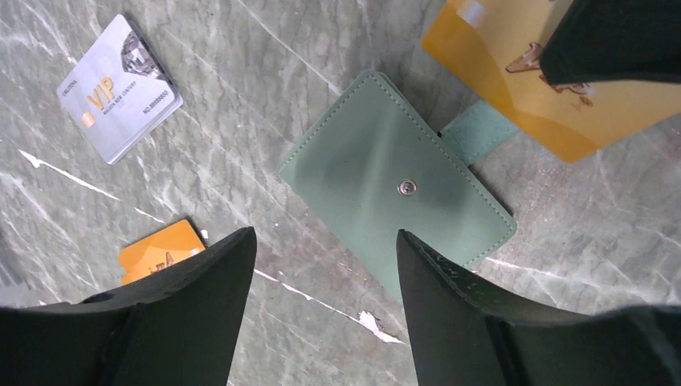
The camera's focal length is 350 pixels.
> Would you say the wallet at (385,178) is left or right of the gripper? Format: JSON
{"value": "right"}
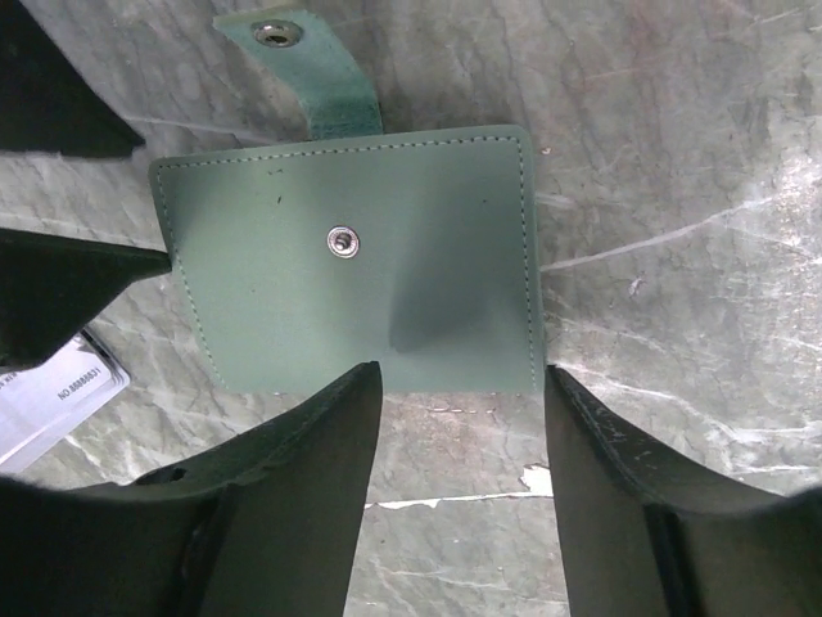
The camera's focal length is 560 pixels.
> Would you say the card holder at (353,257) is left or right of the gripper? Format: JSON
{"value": "left"}
